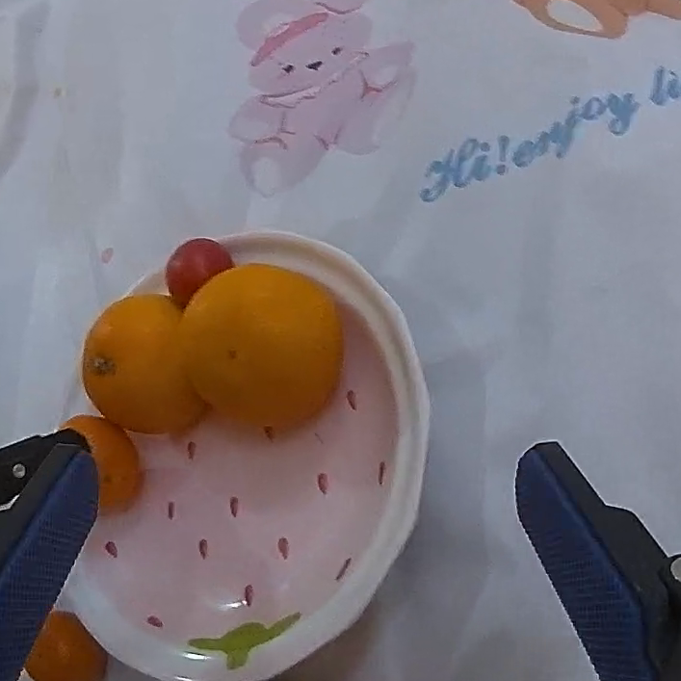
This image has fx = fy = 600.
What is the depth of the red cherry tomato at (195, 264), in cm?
26.1
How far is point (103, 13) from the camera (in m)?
0.445
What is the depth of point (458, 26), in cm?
25.9
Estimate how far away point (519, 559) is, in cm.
16.7
